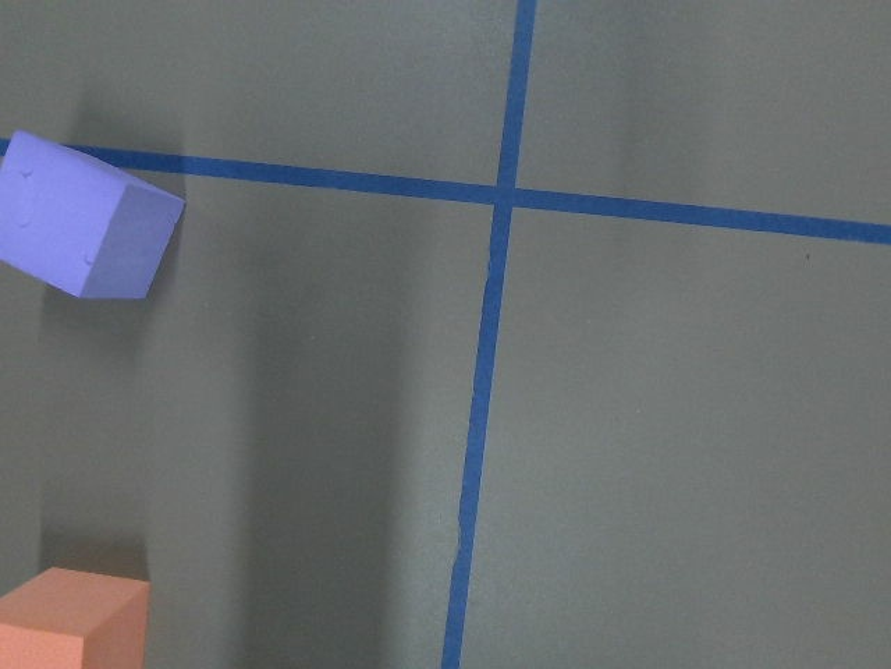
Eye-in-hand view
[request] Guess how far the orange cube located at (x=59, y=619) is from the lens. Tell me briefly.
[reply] The depth is 12.7 inches.
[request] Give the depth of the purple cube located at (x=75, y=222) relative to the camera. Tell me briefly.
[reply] Around 12.0 inches.
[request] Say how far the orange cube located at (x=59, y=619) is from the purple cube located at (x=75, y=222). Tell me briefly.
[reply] Roughly 7.8 inches.
